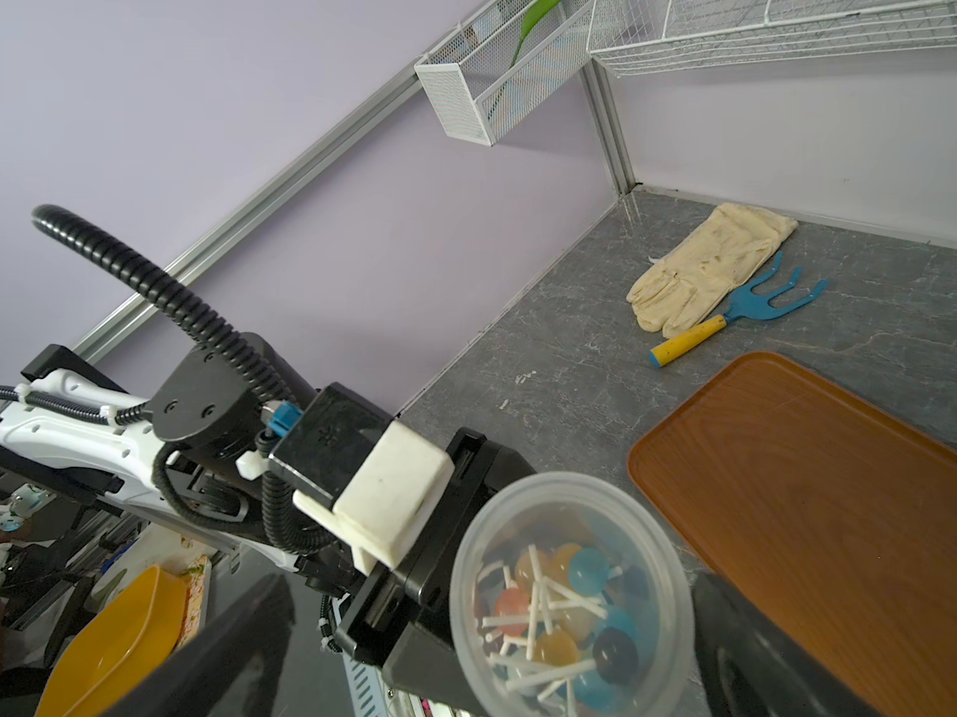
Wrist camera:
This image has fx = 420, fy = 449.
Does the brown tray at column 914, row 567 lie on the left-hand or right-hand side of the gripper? right
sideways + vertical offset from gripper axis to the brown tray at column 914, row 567 0.34 m to the right; 0.20 m down
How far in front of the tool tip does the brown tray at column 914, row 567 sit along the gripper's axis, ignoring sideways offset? roughly 0.17 m
